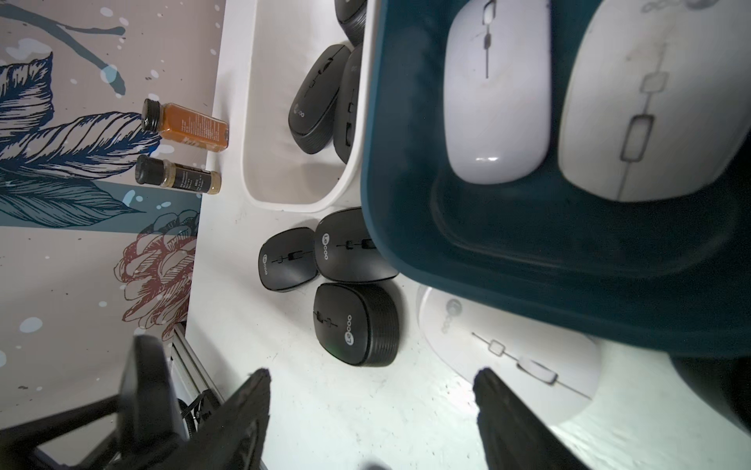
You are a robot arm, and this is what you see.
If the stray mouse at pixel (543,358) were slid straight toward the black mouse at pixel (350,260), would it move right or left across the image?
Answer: left
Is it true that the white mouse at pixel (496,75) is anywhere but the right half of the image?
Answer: no
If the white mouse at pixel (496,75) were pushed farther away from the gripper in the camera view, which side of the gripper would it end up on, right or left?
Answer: right
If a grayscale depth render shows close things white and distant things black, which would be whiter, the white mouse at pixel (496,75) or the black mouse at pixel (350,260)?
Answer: the white mouse
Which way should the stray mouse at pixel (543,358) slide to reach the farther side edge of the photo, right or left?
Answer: left
